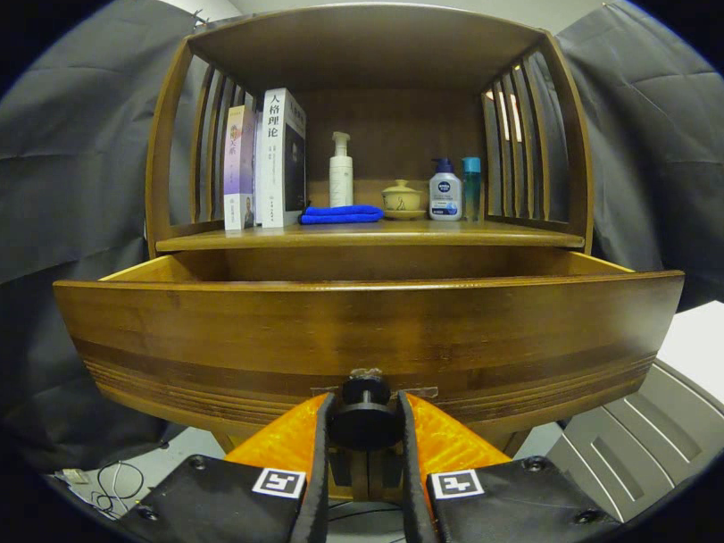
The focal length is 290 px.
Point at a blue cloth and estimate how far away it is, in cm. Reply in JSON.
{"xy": [353, 213], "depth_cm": 46.9}
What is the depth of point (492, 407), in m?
0.163
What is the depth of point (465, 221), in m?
0.533
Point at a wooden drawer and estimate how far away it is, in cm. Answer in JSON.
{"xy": [218, 331], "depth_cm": 14.6}
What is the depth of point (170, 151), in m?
0.281
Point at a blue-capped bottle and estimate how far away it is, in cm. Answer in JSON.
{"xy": [444, 186], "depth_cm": 51.3}
